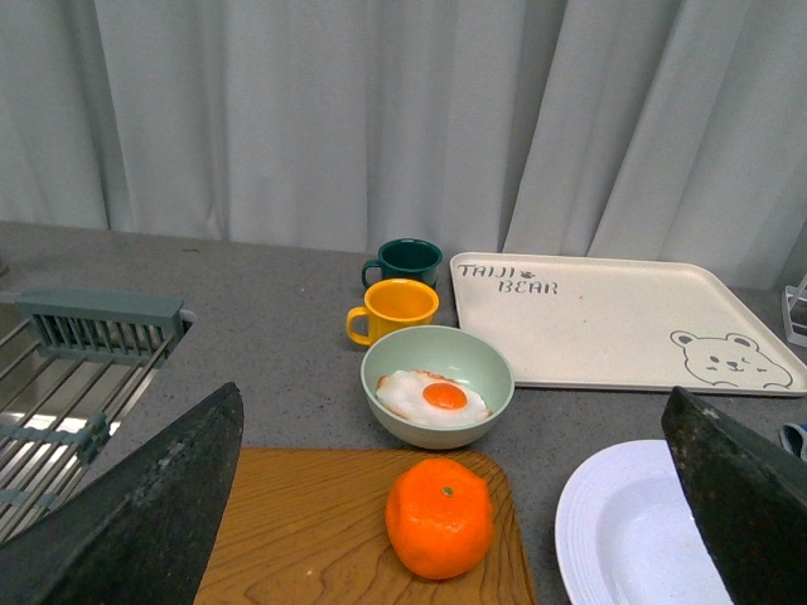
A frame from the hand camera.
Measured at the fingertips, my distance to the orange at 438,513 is 23.8 cm.
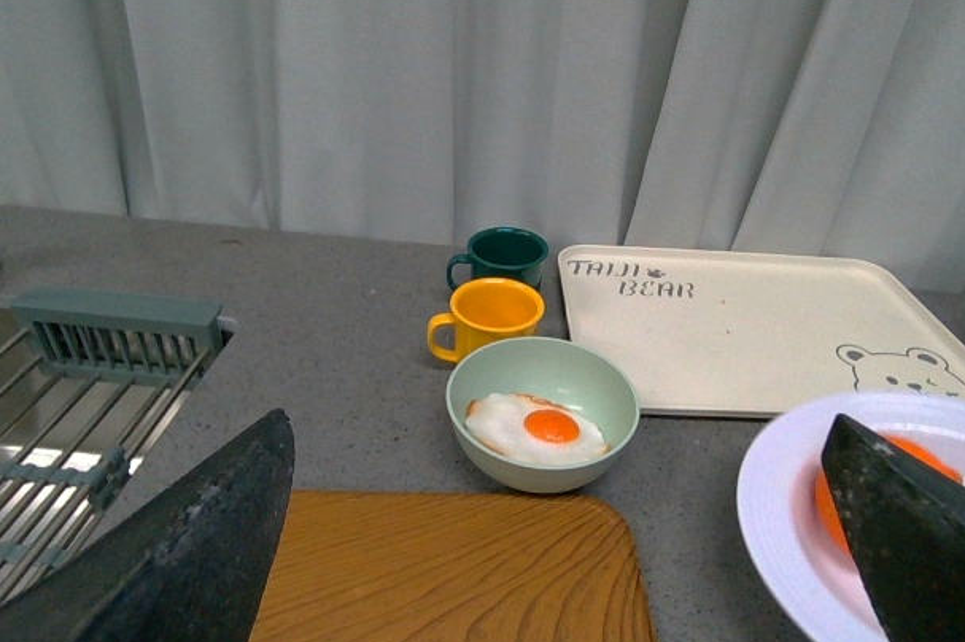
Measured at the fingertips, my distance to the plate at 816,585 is 31.5 cm.
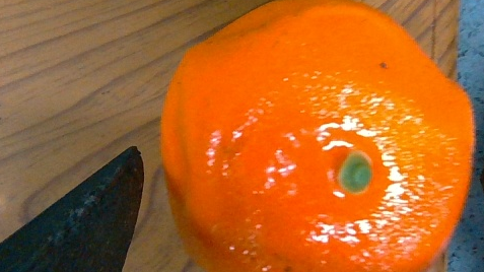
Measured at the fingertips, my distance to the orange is 2.9 cm.
